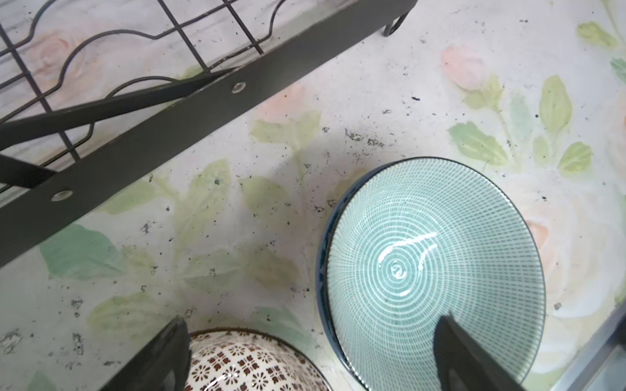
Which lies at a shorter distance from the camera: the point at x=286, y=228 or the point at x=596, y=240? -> the point at x=286, y=228
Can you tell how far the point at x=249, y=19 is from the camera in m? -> approximately 0.210 metres
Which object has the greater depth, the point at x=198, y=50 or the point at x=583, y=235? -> the point at x=583, y=235
